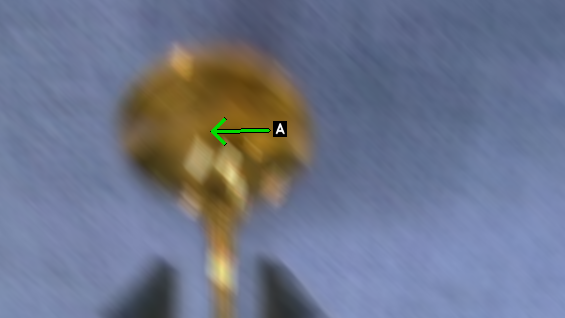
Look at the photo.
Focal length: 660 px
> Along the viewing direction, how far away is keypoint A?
0.127 m.
